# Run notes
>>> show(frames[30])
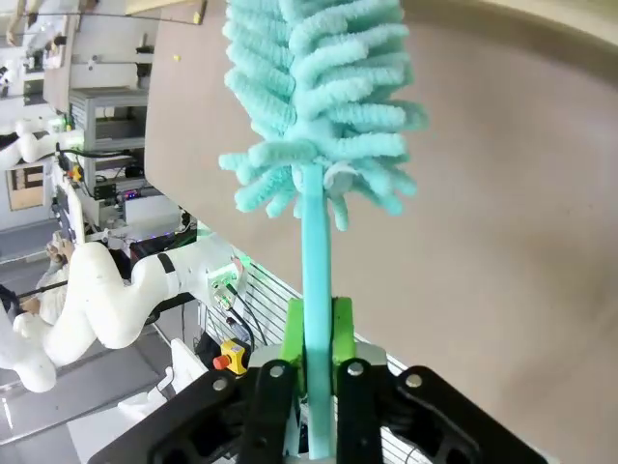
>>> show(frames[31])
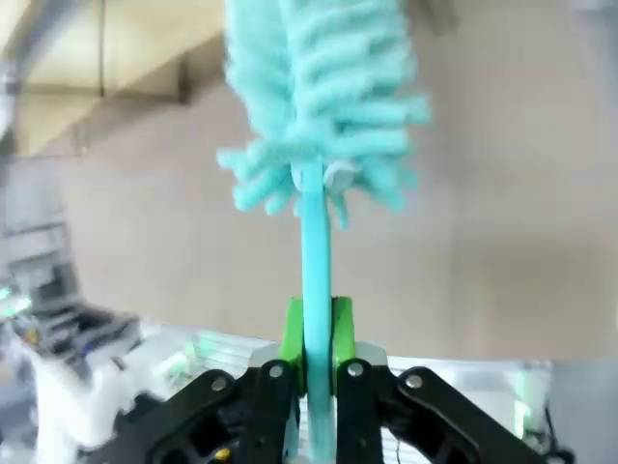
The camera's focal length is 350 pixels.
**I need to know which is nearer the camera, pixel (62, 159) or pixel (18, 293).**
Pixel (62, 159).

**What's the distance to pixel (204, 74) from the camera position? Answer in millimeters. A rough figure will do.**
502 mm.

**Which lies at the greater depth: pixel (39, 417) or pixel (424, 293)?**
Pixel (39, 417).

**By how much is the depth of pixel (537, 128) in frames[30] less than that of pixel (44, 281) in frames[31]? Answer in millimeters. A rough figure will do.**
1811 mm.

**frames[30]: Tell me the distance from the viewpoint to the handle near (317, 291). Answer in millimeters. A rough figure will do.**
118 mm.

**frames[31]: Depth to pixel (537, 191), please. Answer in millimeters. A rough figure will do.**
326 mm.

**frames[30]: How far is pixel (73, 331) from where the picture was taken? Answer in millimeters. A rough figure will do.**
685 mm.

